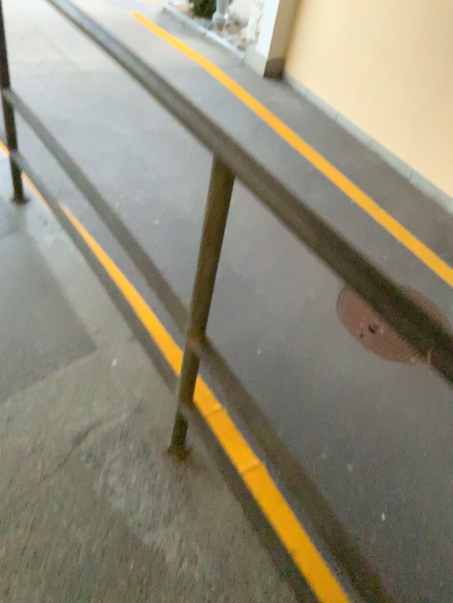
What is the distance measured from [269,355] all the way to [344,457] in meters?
0.75

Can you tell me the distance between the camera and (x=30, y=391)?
4.97ft

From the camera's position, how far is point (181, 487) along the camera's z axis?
137 centimetres

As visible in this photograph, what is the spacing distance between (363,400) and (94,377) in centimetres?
180

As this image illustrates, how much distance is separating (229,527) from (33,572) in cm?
47

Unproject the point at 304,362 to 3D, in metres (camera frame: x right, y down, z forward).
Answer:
(0.47, 0.41, 3.04)

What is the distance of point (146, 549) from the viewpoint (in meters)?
1.24

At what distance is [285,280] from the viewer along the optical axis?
11.7 feet

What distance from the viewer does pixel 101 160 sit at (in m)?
4.41

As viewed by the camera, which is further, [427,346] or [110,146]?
[110,146]

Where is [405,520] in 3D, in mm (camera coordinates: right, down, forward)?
(849, 1064, 2391)

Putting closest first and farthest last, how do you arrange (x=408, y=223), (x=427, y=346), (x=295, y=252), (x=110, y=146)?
(x=427, y=346) < (x=295, y=252) < (x=408, y=223) < (x=110, y=146)

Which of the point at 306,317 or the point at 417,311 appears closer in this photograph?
the point at 417,311

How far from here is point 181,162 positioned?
456 cm

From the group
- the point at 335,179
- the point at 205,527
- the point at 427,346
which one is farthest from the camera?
the point at 205,527

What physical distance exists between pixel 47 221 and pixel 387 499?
203 cm

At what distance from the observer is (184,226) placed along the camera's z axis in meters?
3.69

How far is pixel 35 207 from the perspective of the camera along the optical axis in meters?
2.20

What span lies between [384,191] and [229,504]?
3863mm

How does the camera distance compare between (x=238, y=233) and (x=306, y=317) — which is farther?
(x=238, y=233)

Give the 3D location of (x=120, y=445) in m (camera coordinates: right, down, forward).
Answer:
(-0.30, 0.42, 1.43)

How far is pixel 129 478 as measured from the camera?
4.47 feet

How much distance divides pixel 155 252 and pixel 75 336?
1751mm
